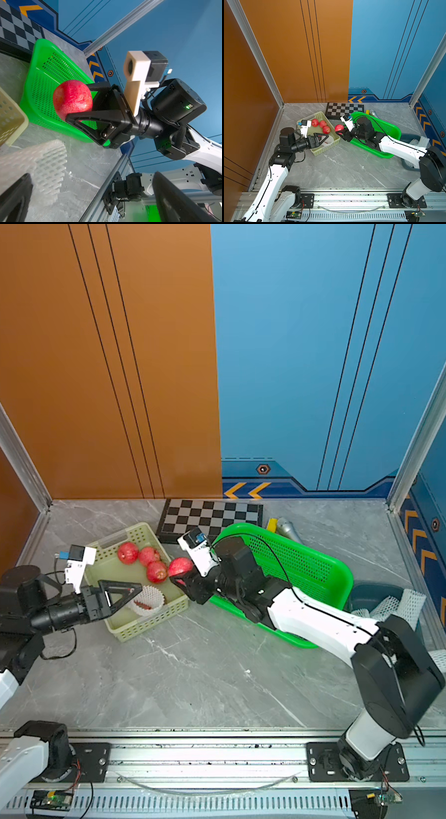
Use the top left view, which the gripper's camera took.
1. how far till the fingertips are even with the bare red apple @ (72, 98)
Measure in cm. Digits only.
10
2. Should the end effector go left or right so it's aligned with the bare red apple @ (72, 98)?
left
